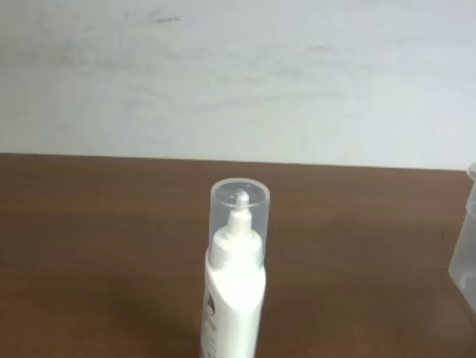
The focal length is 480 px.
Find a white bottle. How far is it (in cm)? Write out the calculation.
Location: (235, 300)
Endpoints: (204, 295), (263, 299)
Span in pixels = √((263 - 204)² + (299 - 295)²) = 59 px
Real span ≈ 3.1 cm
Distance = focal length · real span / span in pixels = 480 · 3.1 / 59 = 25.2 cm
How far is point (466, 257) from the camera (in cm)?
39.2
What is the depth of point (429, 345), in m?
0.347
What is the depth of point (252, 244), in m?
0.246
